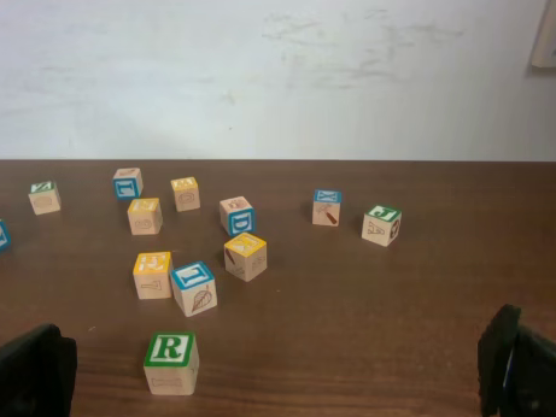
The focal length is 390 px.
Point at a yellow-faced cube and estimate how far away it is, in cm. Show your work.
Location: (244, 248)
Edge pixels: (246, 233), (246, 280)
Span in pixels = 280 - 233 = 47 px
Physical span ~ 4.5 cm
Depth = focal length * physical span / span in pixels = 390 * 4.5 / 47 = 37.3 cm
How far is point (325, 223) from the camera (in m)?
0.458
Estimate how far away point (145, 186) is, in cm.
56.2
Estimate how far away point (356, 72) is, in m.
0.560
